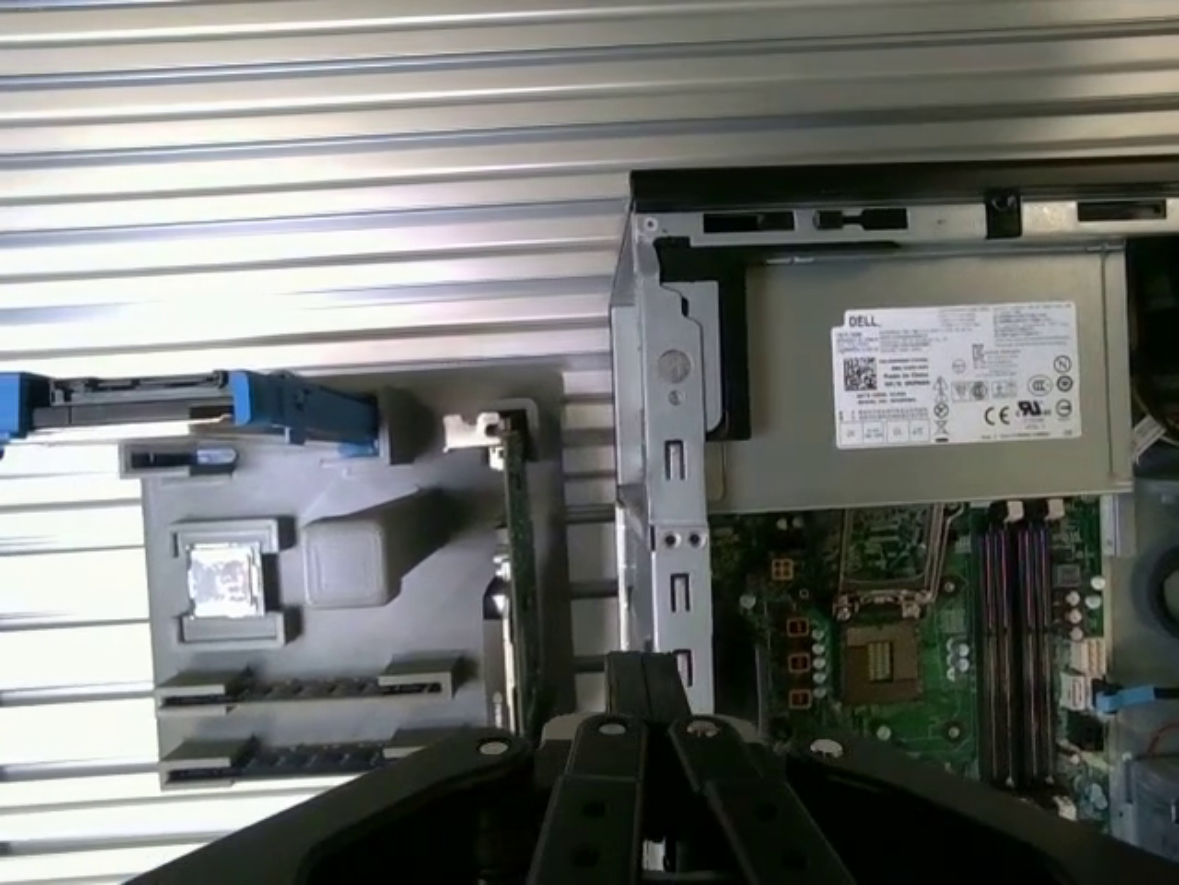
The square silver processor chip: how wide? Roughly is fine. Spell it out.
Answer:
Four centimetres
